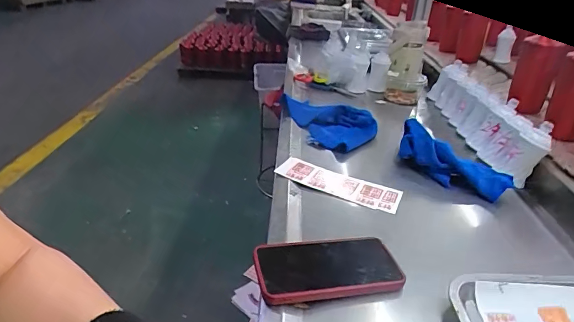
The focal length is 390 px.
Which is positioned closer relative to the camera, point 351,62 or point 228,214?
point 351,62

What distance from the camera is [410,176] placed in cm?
71.3

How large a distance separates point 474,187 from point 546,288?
0.27m

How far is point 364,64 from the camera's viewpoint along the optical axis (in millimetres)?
1129

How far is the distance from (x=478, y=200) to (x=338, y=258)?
34.5 cm

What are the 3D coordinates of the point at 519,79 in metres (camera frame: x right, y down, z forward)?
(0.606, -0.212, 1.024)

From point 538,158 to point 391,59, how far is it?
59.5 centimetres

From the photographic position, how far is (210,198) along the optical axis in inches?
71.69

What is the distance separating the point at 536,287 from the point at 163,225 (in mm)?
1496

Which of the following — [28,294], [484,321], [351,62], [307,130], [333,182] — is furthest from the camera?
[351,62]

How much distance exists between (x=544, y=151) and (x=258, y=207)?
4.064 ft

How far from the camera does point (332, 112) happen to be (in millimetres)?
901

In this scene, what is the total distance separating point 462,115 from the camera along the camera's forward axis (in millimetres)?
1014

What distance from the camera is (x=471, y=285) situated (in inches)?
17.36

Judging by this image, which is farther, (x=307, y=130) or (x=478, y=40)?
(x=478, y=40)

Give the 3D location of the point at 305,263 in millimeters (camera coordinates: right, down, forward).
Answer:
(22, 121, 463)

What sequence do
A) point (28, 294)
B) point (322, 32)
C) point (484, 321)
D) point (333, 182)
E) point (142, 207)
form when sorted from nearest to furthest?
point (28, 294), point (484, 321), point (333, 182), point (322, 32), point (142, 207)

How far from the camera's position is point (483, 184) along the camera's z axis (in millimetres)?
681

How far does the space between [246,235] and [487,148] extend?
3.533ft

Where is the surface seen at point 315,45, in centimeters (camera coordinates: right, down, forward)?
(12.5, -49.7, 169.3)

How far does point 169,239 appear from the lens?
64.52 inches

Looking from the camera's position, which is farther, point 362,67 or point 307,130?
point 362,67

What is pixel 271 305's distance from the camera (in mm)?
412
